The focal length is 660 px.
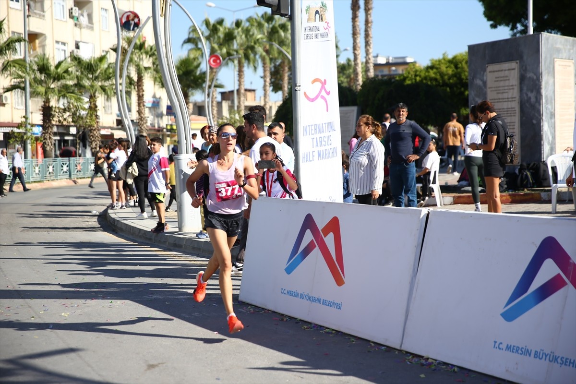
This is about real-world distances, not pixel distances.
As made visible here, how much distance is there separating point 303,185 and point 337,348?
2.70 metres

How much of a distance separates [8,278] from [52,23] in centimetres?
4270

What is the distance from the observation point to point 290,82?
71750 millimetres

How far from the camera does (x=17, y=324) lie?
599 cm

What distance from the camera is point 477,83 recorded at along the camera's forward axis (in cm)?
1622

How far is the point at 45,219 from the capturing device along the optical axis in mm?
16641

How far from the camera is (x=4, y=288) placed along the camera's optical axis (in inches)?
305

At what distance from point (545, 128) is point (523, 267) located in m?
11.8

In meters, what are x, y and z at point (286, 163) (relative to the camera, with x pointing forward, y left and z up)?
(8.12, 0.02, 0.35)

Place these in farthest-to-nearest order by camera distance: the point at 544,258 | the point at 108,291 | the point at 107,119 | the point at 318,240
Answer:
the point at 107,119 → the point at 108,291 → the point at 318,240 → the point at 544,258

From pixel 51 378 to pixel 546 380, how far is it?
3.24 metres

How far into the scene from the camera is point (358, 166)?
8750 mm

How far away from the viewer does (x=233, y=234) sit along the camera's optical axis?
6.11 m

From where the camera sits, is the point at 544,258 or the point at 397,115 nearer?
the point at 544,258

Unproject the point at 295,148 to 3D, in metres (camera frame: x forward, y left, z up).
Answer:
(7.71, -0.09, 0.51)

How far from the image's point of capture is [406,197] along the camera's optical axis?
549 inches

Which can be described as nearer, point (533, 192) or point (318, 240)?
point (318, 240)

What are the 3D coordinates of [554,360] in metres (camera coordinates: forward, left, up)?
(4.11, -1.66, -1.05)

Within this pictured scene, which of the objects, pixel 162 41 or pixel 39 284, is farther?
pixel 162 41

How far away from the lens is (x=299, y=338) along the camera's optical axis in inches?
218

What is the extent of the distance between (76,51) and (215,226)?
47.2 meters

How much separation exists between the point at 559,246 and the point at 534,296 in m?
0.37

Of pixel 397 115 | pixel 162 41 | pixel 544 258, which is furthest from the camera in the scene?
pixel 162 41
